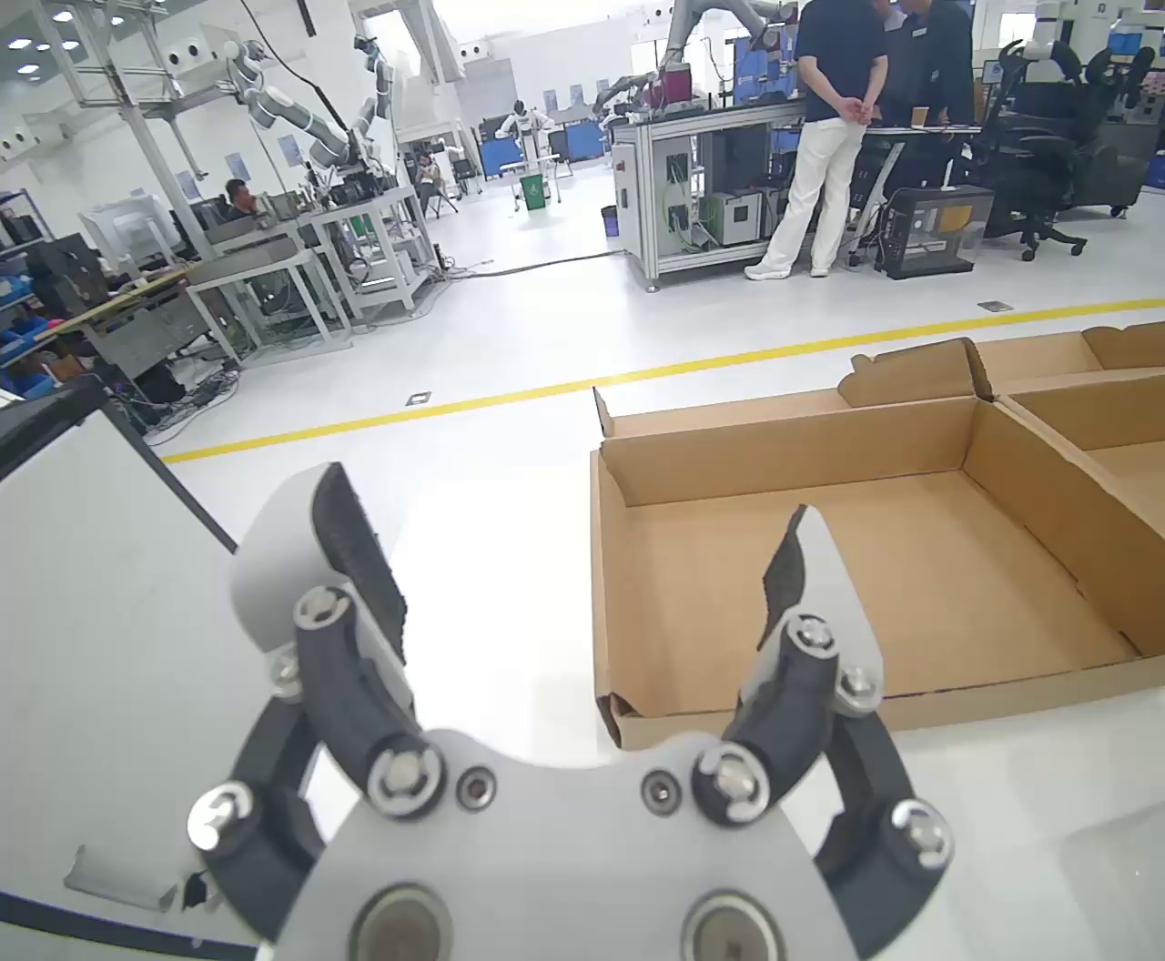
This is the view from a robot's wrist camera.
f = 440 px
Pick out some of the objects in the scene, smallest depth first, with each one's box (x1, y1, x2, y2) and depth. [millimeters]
1. open cardboard box: [593, 396, 1165, 748]; 280 mm
2. white metal workbench: [187, 249, 352, 368]; 3434 mm
3. white metal workbench: [299, 185, 436, 319]; 3635 mm
4. green bin: [521, 173, 545, 210]; 5426 mm
5. black office chair: [451, 159, 481, 197]; 5842 mm

